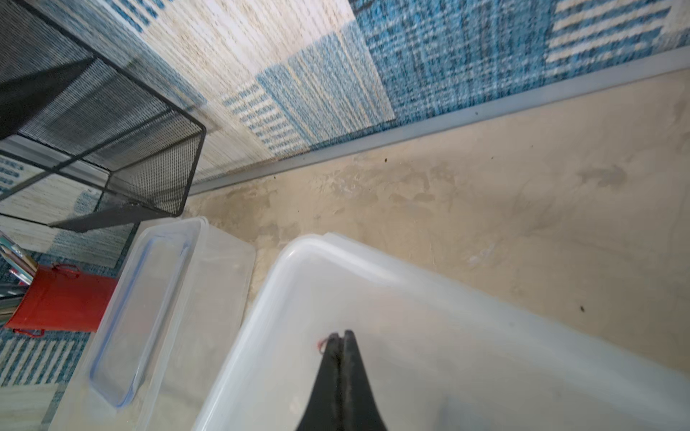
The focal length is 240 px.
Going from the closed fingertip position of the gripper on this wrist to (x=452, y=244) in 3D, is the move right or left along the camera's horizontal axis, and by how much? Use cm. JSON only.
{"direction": "right", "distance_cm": 9.5}

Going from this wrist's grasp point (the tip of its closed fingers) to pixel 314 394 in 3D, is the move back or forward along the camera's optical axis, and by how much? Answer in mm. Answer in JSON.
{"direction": "back", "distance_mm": 28}

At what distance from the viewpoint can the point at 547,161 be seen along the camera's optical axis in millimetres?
197

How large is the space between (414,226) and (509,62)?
173mm

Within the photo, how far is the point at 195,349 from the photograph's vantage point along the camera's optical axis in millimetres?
252

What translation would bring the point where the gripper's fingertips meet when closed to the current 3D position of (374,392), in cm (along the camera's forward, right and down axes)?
(9.2, 2.5, 7.7)

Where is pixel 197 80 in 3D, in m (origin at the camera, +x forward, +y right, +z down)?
(0.306, -0.181, -0.156)

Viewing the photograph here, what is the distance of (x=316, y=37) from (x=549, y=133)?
226mm

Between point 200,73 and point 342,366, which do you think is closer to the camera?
point 342,366

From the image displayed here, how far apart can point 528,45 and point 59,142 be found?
2.404 ft

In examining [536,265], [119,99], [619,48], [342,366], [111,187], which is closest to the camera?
[342,366]

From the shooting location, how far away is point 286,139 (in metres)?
0.371

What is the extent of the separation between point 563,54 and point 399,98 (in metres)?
0.149

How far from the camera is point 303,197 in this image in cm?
32.4

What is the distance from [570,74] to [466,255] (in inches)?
7.74

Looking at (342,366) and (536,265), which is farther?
(536,265)

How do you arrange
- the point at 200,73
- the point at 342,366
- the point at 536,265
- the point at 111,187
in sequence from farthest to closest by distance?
the point at 111,187, the point at 200,73, the point at 536,265, the point at 342,366

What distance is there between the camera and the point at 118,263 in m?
0.590

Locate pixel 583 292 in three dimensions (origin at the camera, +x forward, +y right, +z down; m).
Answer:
(0.159, 0.158, 0.048)

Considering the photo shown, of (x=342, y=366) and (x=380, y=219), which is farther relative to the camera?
(x=380, y=219)

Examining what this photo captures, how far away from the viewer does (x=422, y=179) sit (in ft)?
0.812

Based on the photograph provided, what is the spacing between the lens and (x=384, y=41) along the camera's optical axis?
23.5cm

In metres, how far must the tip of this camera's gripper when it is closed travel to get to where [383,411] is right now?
0.124

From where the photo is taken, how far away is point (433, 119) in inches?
11.49

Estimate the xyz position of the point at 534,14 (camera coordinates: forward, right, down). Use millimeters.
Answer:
(199, 159, -152)

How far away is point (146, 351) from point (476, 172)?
0.477 metres

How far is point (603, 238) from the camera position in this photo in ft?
0.536
